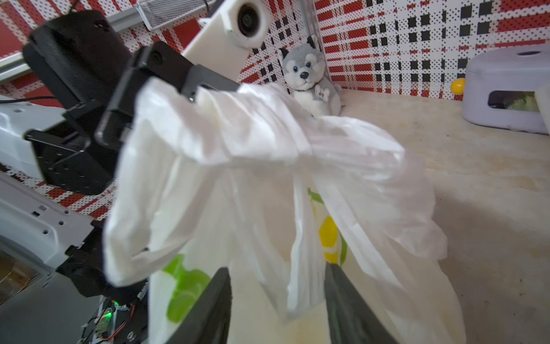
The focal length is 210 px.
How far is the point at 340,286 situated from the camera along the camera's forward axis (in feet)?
0.26

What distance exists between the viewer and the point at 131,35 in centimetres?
52.6

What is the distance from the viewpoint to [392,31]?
22.14 inches

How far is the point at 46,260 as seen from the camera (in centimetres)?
30.8

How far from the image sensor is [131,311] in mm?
386

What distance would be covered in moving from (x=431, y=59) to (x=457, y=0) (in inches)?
4.96

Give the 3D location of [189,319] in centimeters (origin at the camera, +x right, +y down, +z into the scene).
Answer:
(-2.6, 4.2, 6.7)

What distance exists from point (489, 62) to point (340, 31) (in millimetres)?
444

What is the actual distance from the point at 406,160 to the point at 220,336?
9.3cm

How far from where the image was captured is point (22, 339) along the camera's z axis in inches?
17.87

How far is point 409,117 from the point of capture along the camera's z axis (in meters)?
0.52

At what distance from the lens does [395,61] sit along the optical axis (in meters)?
0.61

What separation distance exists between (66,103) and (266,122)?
0.22 meters

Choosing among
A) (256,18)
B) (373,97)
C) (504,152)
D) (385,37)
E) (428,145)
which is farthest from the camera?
(373,97)

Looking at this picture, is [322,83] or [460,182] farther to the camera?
[322,83]

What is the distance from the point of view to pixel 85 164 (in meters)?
0.21

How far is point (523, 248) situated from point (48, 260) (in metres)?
0.62

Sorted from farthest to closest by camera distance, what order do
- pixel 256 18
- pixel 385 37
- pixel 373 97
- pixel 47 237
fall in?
pixel 373 97 > pixel 385 37 > pixel 47 237 > pixel 256 18

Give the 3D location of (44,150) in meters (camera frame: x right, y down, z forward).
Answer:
(-0.223, -0.019, 0.206)

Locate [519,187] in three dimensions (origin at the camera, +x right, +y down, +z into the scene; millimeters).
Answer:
(356, 20, 308)

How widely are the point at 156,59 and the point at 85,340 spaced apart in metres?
0.49

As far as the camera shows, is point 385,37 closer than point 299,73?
No
